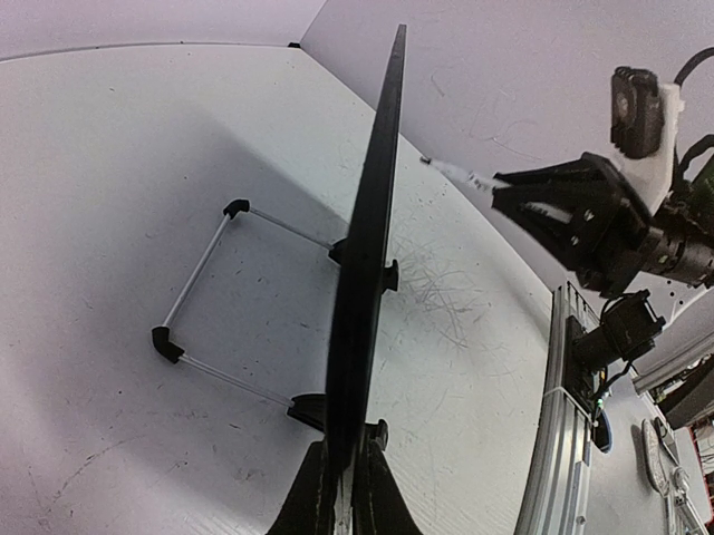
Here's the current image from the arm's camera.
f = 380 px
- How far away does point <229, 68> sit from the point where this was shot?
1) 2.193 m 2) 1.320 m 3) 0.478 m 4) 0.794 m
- 3)
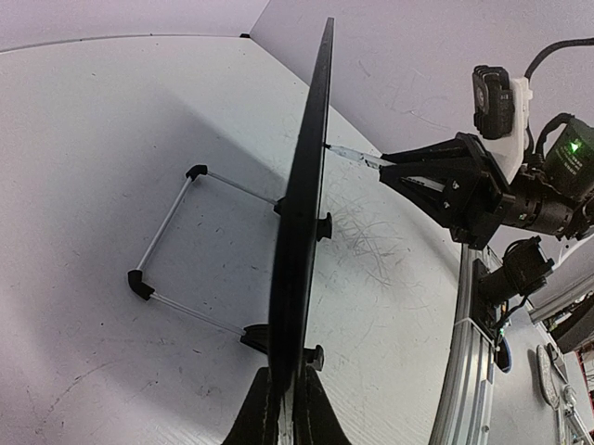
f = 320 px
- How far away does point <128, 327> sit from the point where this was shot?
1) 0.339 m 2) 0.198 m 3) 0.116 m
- 2)
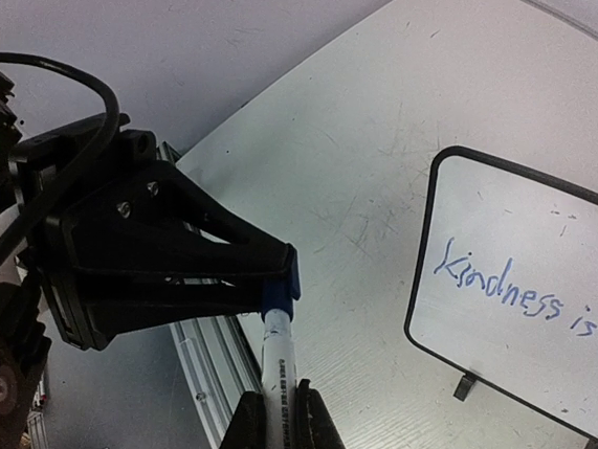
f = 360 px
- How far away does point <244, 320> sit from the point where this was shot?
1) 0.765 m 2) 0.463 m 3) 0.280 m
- 2)
